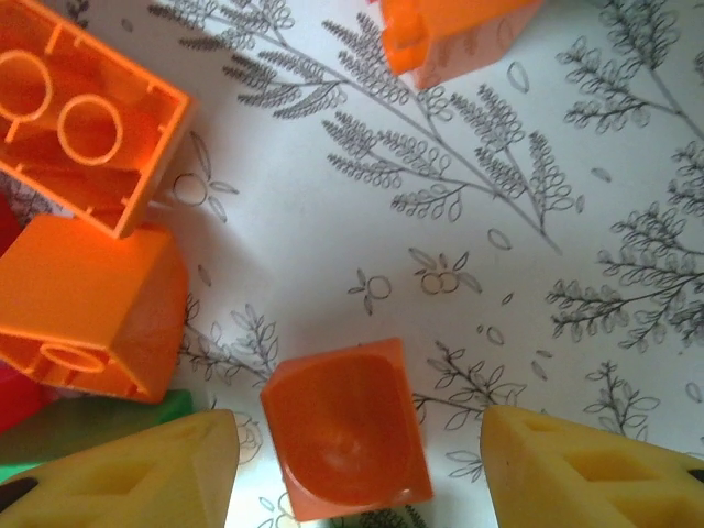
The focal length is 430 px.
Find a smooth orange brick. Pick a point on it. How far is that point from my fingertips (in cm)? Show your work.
Where the fingertips would meet: pixel (360, 427), depth: about 9.3 cm
Smooth orange brick: pixel (338, 407), depth: about 9.8 cm
Forward = object depth - fingertip depth = 9.8 - 9.3 = 0.5 cm
Right of the fingertips: about -0.5 cm
Down from the fingertips: about -0.3 cm
Distance = sqrt(forward^2 + right^2 + down^2) = sqrt(0.5^2 + (-0.5)^2 + (-0.3)^2) = 0.8 cm
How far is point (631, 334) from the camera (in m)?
0.103
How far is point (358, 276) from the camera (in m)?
0.105
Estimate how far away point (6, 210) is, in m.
0.108
